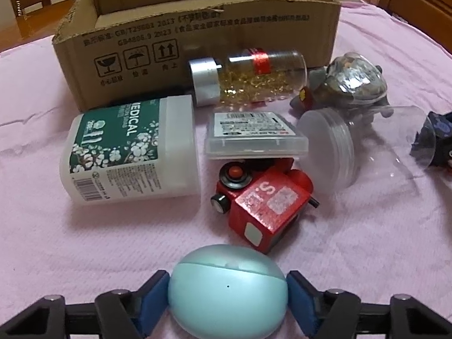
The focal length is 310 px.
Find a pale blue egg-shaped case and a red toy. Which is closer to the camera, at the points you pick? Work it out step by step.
Pale blue egg-shaped case: pixel (228, 292), depth ≈ 13.2 cm
Red toy: pixel (266, 199), depth ≈ 16.1 cm
Depths: 13.2 < 16.1
Answer: pale blue egg-shaped case
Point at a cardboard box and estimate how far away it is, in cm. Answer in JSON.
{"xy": [190, 37], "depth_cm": 21.9}
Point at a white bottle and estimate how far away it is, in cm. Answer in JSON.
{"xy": [133, 149], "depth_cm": 16.1}
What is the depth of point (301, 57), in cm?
22.5
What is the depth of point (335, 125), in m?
0.16
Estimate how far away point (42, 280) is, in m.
0.16
